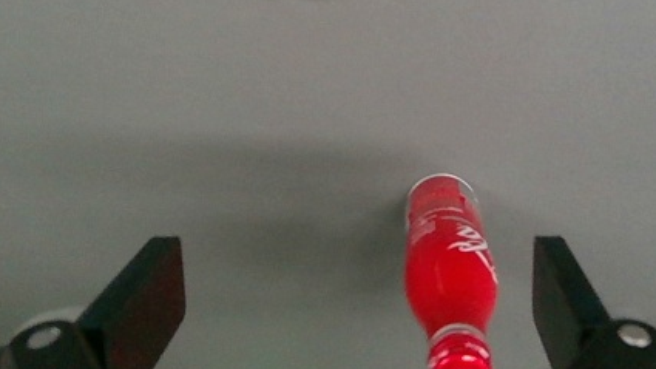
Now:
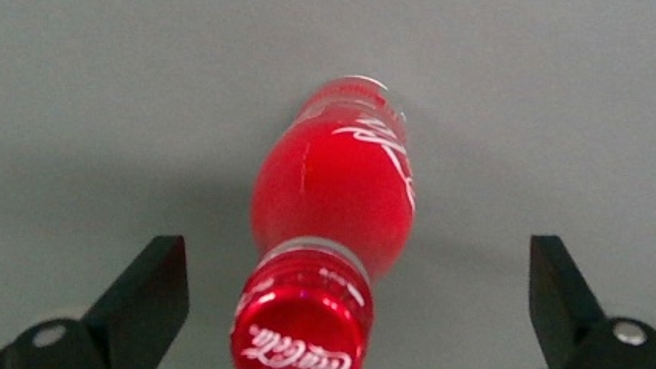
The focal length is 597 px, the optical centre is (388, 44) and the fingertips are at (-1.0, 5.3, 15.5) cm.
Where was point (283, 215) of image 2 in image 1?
[434, 309]
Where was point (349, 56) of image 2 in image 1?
[435, 161]
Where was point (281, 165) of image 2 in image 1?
[424, 275]
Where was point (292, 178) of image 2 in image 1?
[433, 285]
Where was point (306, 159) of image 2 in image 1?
[438, 272]
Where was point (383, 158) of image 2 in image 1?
[478, 261]
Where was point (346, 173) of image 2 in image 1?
[462, 278]
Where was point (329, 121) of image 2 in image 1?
[442, 237]
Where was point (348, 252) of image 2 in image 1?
[474, 328]
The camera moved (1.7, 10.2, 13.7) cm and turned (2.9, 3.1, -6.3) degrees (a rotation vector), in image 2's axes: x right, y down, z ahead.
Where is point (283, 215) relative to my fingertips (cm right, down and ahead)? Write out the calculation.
In image 1: (434, 309)
Lens distortion: small
Corrected for the turn = (434, 309) rotated by (-2.9, -3.1, 6.3) degrees = (371, 347)
Parallax in y = 347 - 215 = 132 px
Pixels from centre = 347 - 44 = 303 px
Depth = (focal length * move down - pixels from centre * move ahead) / parallax = (597 * 10.2 - 303 * 13.7) / 132 = (6089.4 - 4151.1) / 132 = 1938.3 / 132 = 14.7 cm
Right of the camera = (x - centre x) * depth / focal length = (283 - 388) * 14.7 / 597 = -2.6 cm
Down from the camera = (y - centre y) * depth / focal length = (215 - 44) * 14.7 / 597 = 4.2 cm
From the fingertips = (right, down, depth) - fingertips = (-2.6, 4.2, 14.7) - (-1.0, 5.3, 15.5) = (-1.6, -1.1, -0.8) cm
Would closing now pinch that exact spot? maybe
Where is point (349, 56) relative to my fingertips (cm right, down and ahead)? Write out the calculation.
In image 1: (435, 161)
Lens distortion: small
Corrected for the turn = (435, 161) rotated by (-2.9, -3.1, 6.3) degrees = (388, 195)
Parallax in y = 195 - 56 = 139 px
Pixels from centre = 195 - 44 = 151 px
Depth = (focal length * move down - pixels from centre * move ahead) / parallax = (597 * 10.2 - 151 * 13.7) / 139 = (6089.4 - 2068.7) / 139 = 4020.7 / 139 = 28.9 cm
Right of the camera = (x - centre x) * depth / focal length = (349 - 388) * 28.9 / 597 = -1.9 cm
Down from the camera = (y - centre y) * depth / focal length = (56 - 44) * 28.9 / 597 = 0.6 cm
From the fingertips = (right, down, depth) - fingertips = (-1.9, 0.6, 28.9) - (-1.0, 5.3, 15.5) = (-0.9, -4.7, 13.4) cm
Would closing now pinch that exact spot? no
